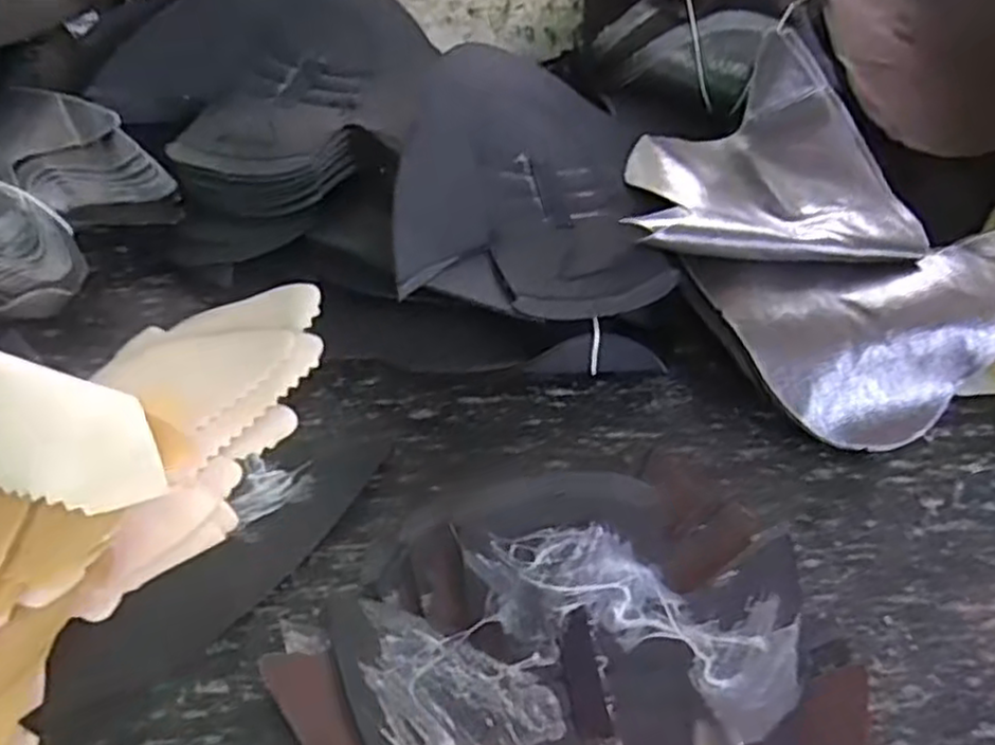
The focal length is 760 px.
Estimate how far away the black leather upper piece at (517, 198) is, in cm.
39.9
